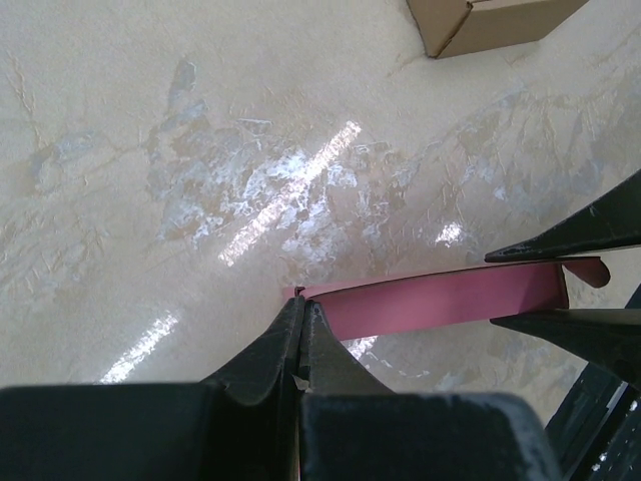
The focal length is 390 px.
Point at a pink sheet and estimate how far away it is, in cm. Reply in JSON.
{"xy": [388, 305], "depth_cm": 16.1}
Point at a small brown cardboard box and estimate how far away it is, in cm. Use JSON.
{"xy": [457, 27], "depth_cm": 24.1}
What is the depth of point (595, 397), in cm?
26.9
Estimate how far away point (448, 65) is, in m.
0.278
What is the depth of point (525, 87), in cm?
28.6
